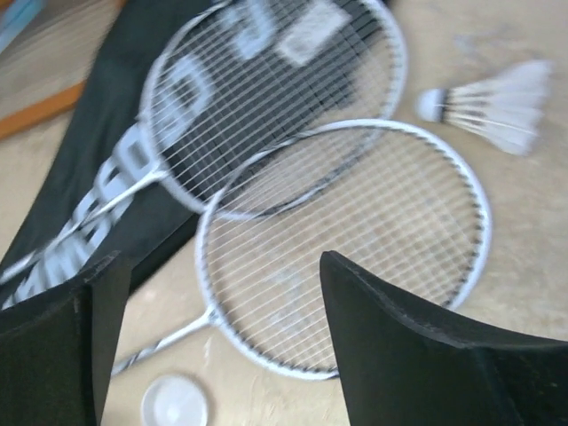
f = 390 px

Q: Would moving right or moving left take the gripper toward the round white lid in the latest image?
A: left
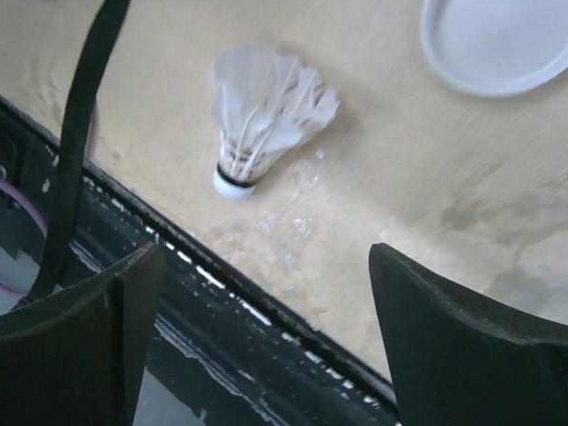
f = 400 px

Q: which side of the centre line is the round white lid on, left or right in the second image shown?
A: right
